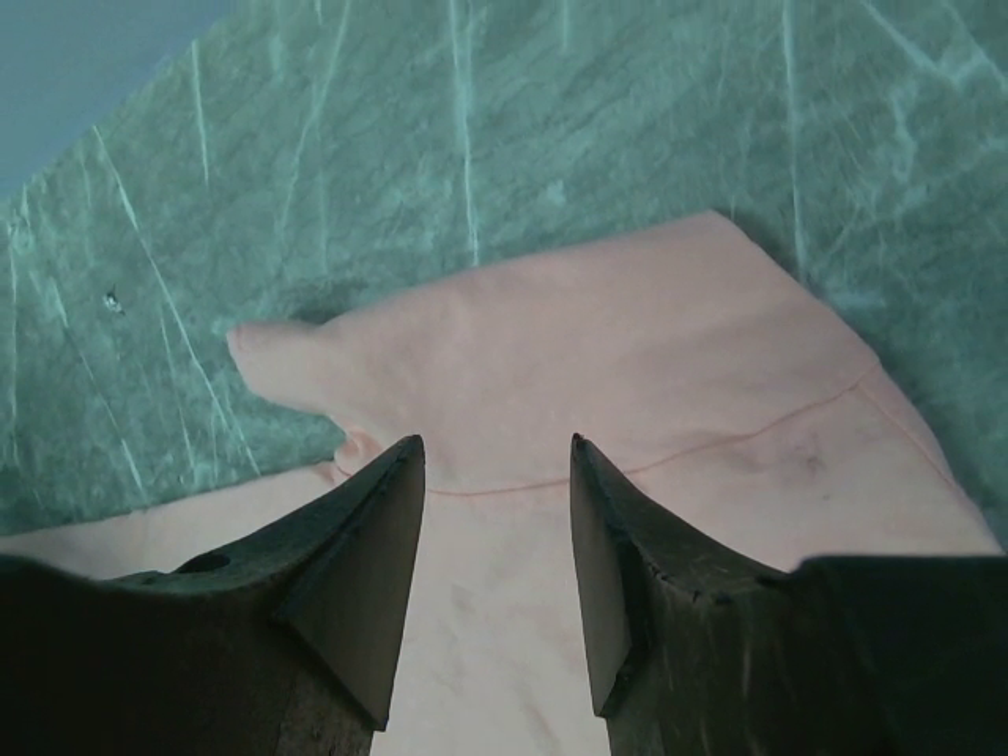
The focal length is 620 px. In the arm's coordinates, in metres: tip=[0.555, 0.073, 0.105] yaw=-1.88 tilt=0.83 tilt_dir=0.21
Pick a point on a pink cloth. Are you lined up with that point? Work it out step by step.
Pink cloth: pixel (663, 342)
Going straight down, the gripper lands at: (615, 389)
Offset right in the image ~ 0.017 m
Offset up in the image ~ 0.018 m
Image right, in the arm's axes = (cos(yaw), sin(yaw)) = (cos(-1.88), sin(-1.88)) = (-0.304, -0.953)
Image up, in the arm's axes = (-sin(yaw), cos(yaw)) = (0.953, -0.304)
Move = offset right * image right + offset up * image up = 0.017 * (-0.304, -0.953) + 0.018 * (0.953, -0.304) = (0.012, -0.022) m
New position = tip + move = (0.555, 0.073) + (0.012, -0.022) = (0.567, 0.051) m
Distance to move = sqrt(0.012**2 + (-0.022)**2) = 0.025 m
Lined up (within 0.02 m)? 0.025 >= 0.02, so no
